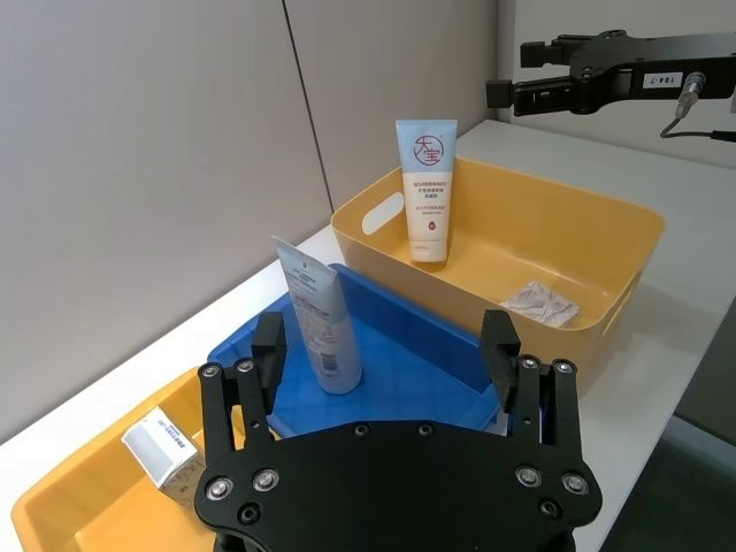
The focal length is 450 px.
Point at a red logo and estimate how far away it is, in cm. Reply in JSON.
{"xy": [429, 151], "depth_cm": 50.0}
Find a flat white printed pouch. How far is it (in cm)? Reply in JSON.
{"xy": [539, 304], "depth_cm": 50.8}
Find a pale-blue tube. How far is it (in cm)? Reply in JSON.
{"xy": [316, 328], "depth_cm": 40.1}
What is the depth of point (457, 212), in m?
0.633
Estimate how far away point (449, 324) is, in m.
0.436
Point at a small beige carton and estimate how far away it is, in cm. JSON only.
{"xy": [167, 450], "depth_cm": 29.3}
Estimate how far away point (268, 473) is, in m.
0.110
